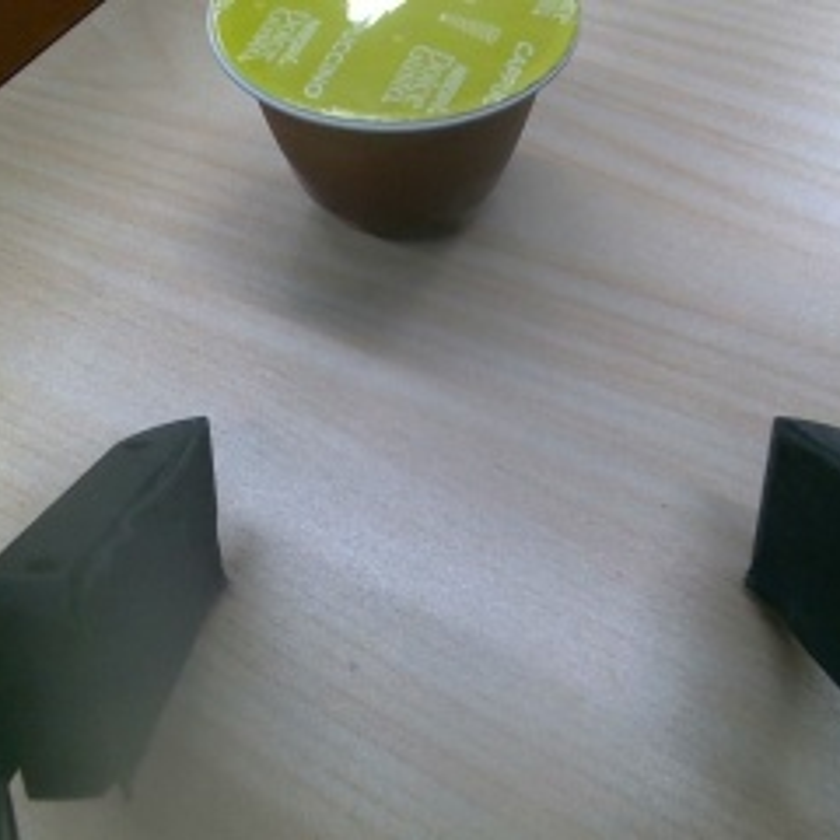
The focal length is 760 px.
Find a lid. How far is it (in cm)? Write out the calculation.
Pixel: (376, 61)
Endpoints: (225, 64), (561, 64)
Span in pixels = 561 - 225 = 336 px
True span: about 4.5 cm
Depth = focal length * true span / span in pixels = 760 * 4.5 / 336 = 10.2 cm
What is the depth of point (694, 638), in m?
0.101
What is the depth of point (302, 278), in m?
0.130
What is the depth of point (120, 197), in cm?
14.0
